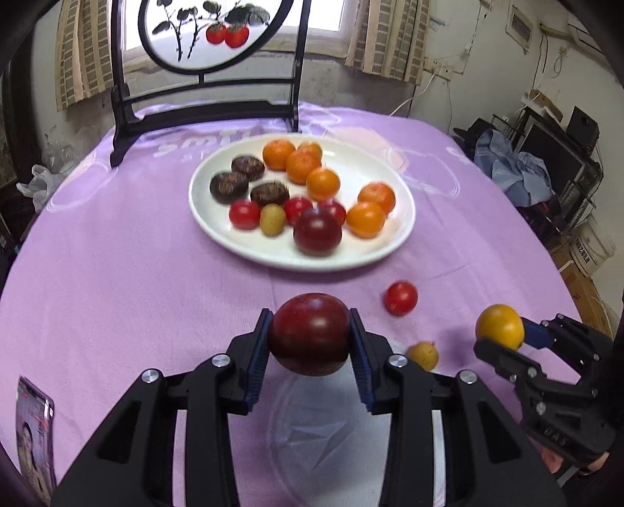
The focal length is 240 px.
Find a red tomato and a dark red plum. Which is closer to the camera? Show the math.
Red tomato: at (400, 297), depth ≈ 18.9 cm
Dark red plum: at (309, 334), depth ≈ 9.3 cm
Compare the depths: 9.3 < 18.9
Closer: dark red plum
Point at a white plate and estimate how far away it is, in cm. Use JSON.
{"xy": [218, 237], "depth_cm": 18.3}
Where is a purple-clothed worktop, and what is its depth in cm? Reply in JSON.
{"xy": [117, 265], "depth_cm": 19.0}
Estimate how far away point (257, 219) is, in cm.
22.3
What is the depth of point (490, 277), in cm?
24.1
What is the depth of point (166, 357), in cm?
15.0
